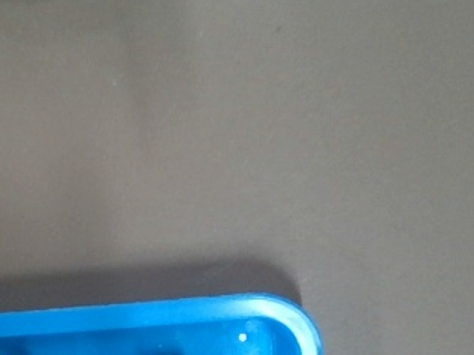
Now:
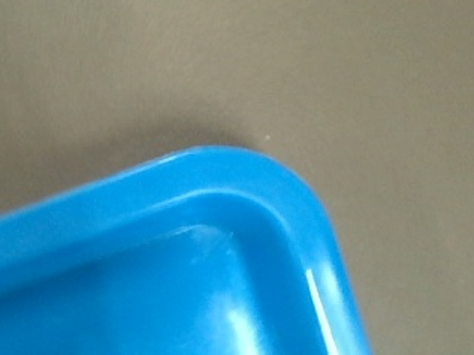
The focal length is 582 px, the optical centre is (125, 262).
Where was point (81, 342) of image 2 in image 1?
out of view
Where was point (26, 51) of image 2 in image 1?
[182, 204]
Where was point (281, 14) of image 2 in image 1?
[328, 217]
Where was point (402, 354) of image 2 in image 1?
out of view
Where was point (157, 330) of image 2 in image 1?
out of view
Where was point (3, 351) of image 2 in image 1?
out of view
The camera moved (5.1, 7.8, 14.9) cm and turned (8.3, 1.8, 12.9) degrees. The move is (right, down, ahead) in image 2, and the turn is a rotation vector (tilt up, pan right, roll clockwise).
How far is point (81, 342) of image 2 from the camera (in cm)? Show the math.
Same point in image 1: out of view, so can't triangulate
Estimated depth: about 20.1 cm
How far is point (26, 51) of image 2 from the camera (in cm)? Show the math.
Same point in image 1: (182, 204)
Lens distortion: small
Without the rotation = (182, 204) rotated by (-8.3, -1.8, -12.9) degrees = (159, 279)
Shift in y = 279 - 51 = 228 px
Pixels from centre = 279 - 262 = 17 px
Depth = (focal length * move down - pixels from centre * move ahead) / shift = (582 * 7.8 - 17 * 14.9) / 228 = (4539.6 - 253.3) / 228 = 4286.3 / 228 = 18.8 cm
